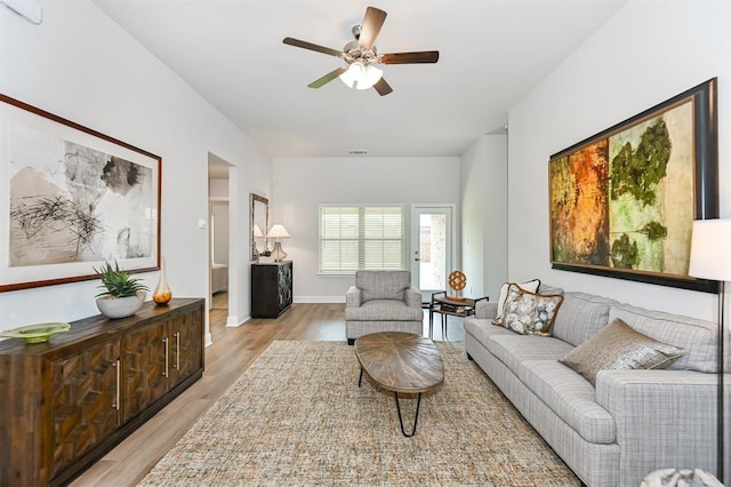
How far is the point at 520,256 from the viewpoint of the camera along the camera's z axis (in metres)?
4.35

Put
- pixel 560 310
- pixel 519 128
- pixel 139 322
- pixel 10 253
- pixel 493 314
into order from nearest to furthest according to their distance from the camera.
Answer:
1. pixel 10 253
2. pixel 139 322
3. pixel 560 310
4. pixel 493 314
5. pixel 519 128

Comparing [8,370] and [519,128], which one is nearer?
[8,370]

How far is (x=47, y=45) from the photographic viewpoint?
2174 millimetres

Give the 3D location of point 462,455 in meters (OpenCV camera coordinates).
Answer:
(0.57, 1.26, 2.10)

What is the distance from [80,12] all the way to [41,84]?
26.8 inches

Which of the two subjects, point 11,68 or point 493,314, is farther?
point 493,314

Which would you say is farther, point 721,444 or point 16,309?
point 16,309

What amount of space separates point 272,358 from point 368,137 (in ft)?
12.4

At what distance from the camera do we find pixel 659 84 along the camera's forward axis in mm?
2279

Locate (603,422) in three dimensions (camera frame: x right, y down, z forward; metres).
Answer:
(1.12, 0.84, 1.66)

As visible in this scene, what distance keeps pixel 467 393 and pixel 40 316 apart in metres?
3.02

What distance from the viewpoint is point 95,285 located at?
2.55 metres

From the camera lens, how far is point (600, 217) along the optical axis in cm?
283

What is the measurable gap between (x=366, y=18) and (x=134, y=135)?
7.12ft

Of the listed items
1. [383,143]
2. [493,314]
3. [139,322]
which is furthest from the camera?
[383,143]

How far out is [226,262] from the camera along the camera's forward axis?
9.55 m

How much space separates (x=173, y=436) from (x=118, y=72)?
108 inches

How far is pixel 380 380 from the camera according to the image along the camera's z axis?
223 centimetres

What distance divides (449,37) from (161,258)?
122 inches

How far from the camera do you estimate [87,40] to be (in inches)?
98.0

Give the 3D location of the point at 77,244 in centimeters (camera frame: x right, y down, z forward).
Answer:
(-194, 0, 238)

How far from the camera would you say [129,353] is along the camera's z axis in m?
2.30
